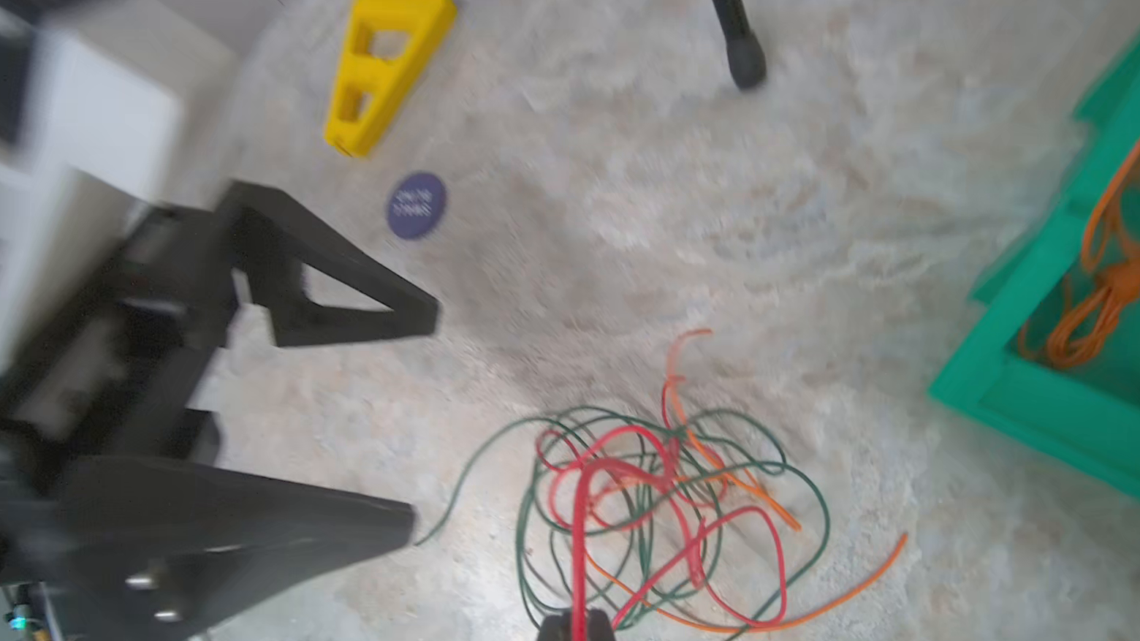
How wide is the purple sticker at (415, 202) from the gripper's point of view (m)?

0.051

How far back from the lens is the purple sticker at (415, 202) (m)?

0.364

